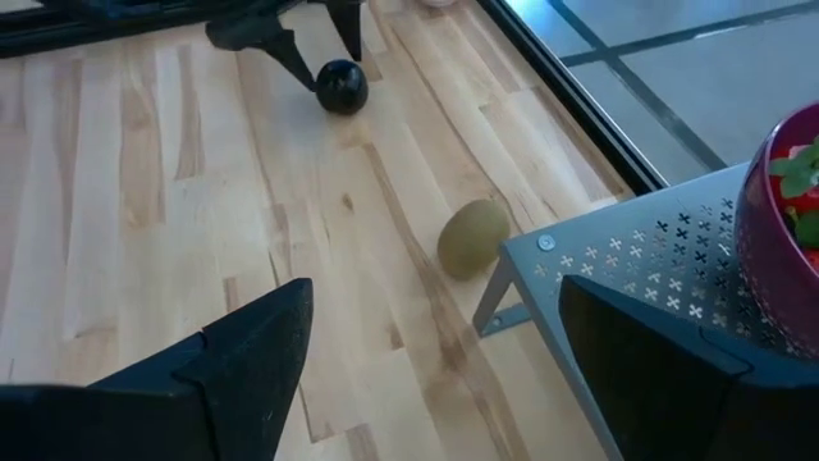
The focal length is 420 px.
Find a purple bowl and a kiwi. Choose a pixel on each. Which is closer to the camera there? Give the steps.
Purple bowl: at (783, 279), depth ~ 15.9 cm
Kiwi: at (476, 229), depth ~ 34.3 cm
Compare the depths: 15.9 < 34.3
Closer: purple bowl
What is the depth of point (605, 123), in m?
0.450
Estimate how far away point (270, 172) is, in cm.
43.2
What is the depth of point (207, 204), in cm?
41.0
